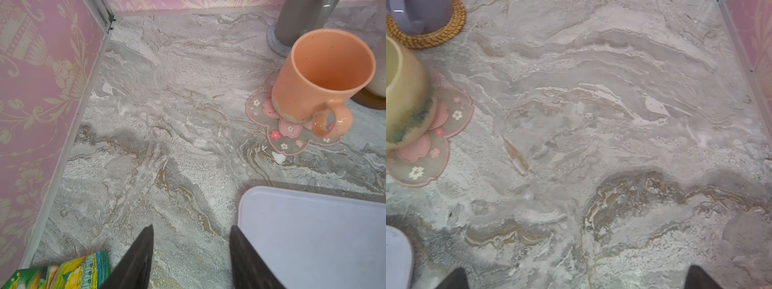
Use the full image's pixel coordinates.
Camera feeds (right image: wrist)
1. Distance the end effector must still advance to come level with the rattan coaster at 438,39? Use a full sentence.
Along the gripper's pointing direction, the rattan coaster at 438,39 lies ahead of the fingertips by 313 millimeters.
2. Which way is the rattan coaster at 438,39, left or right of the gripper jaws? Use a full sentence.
From the hand's current position, the rattan coaster at 438,39 is to the left.
